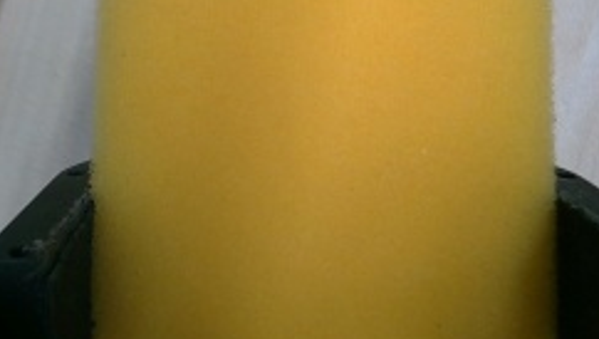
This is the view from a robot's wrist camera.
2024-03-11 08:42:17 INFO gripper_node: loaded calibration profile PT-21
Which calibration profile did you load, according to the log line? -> The log says I loaded calibration profile PT-21.
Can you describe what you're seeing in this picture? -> A yellow, sponge-like object fills the middle of the view between two dark gripper fingers, with a pale surface behind it.
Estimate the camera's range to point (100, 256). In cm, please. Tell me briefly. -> In this image, the depth of point (100, 256) is roughly 8.0 centimeters.
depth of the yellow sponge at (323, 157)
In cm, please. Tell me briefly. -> From where the picture was taken, the yellow sponge at (323, 157) is about 7.8 centimeters away.
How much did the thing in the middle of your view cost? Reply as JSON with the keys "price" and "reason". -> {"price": null, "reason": "The photo doesn't show what it cost, so I can't tell."}
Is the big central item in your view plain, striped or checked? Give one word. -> Plain
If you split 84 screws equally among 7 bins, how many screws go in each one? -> Each bin gets 12 screws.
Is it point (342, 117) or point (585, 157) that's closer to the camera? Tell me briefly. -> Checking point (342, 117) against point (585, 157), the one with less depth is point (342, 117).
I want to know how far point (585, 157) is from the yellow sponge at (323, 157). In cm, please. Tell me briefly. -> Point (585, 157) and the yellow sponge at (323, 157) sit about 9.4 centimeters from each other.
